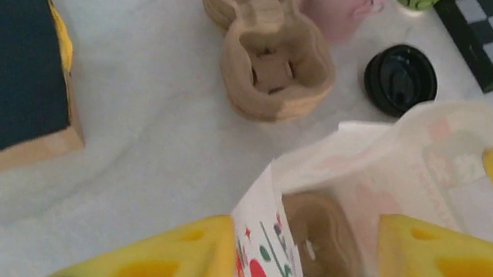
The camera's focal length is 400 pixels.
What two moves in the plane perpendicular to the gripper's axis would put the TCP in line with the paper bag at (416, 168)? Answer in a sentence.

The sideways and vertical offset from the gripper's axis to the paper bag at (416, 168) is 7.1 cm to the right and 8.3 cm down.

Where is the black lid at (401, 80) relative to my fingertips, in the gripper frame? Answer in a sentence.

The TCP reaches the black lid at (401, 80) after a tool-frame translation of 12.5 cm to the right, 14.0 cm down and 38.4 cm forward.

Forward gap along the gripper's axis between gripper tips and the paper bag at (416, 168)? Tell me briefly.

About 13.3 cm along the axis.

